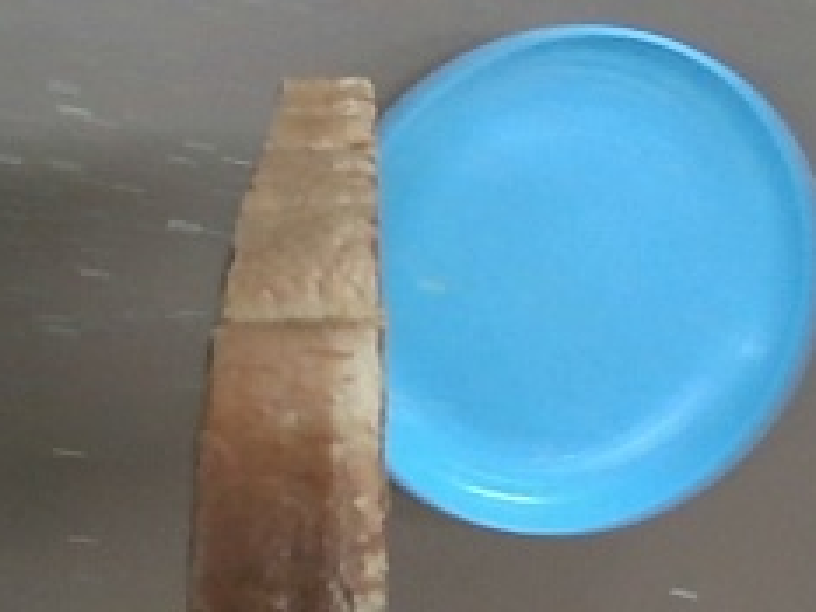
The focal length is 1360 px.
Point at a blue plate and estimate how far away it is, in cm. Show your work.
Pixel: (607, 232)
Edges: (604, 26), (604, 526)
Apparent size = 526 - 26 = 500 px
Real size: about 19.5 cm
Distance from the camera = focal length * real size / apparent size = 1360 * 19.5 / 500 = 53.0 cm
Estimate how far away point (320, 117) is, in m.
0.200
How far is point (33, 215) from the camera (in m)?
0.485
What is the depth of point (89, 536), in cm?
52.0
